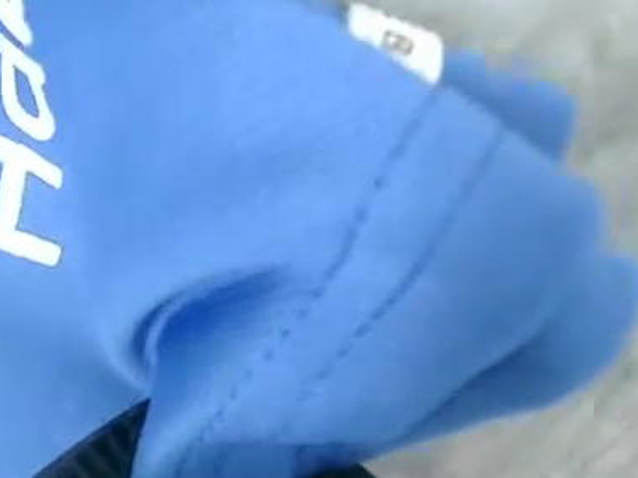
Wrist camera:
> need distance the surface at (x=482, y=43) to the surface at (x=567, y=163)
3.0 cm
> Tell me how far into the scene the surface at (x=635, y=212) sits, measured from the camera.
16.1 cm
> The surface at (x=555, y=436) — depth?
17.4 cm
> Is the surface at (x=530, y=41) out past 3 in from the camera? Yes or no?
yes
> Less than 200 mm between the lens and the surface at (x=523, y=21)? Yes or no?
yes
